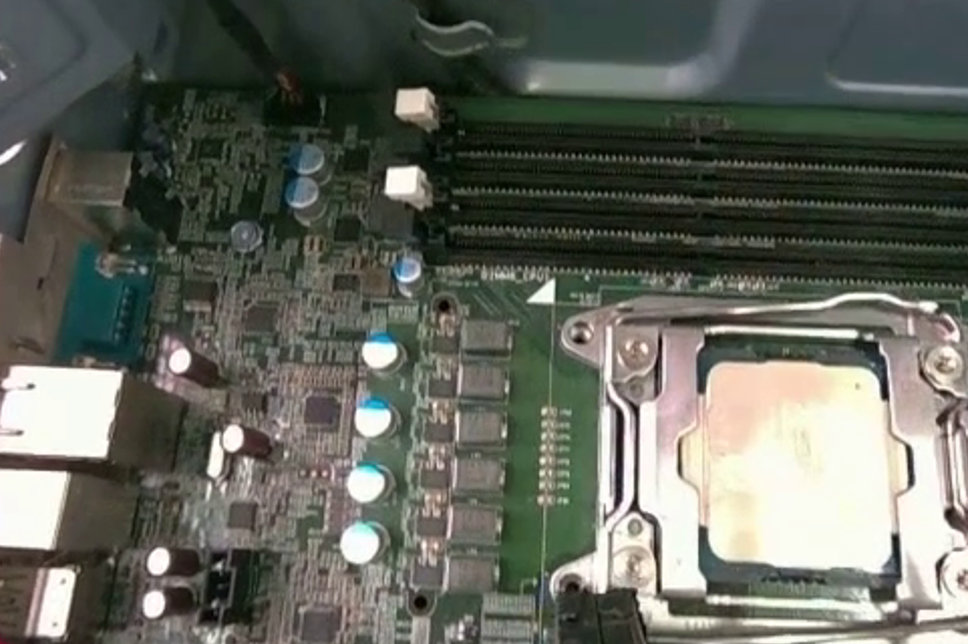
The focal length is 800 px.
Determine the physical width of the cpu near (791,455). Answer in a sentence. To fit around the cpu near (791,455), the fingers should spread 4.6 cm.
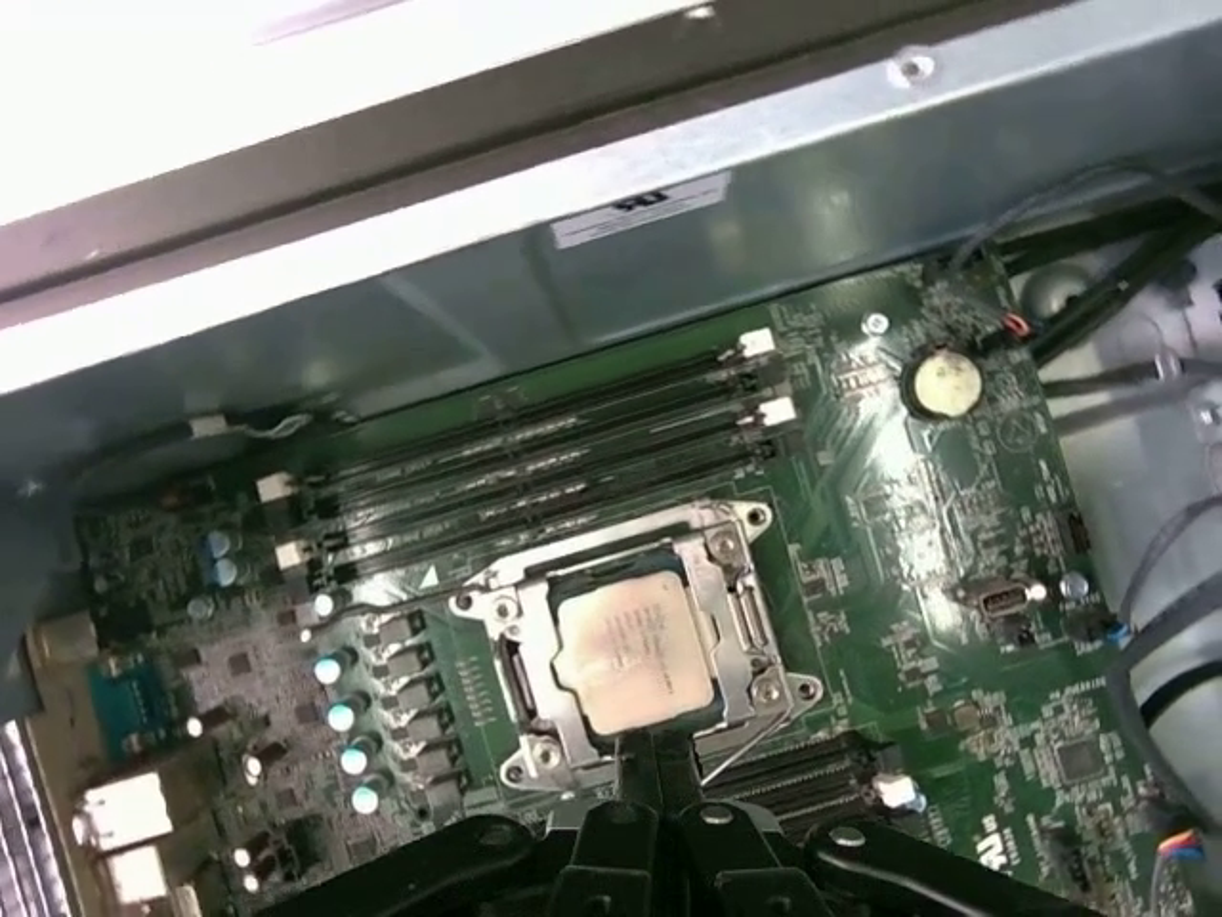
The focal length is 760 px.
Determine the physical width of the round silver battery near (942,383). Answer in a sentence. To fit around the round silver battery near (942,383), the fingers should spread 2.2 cm.
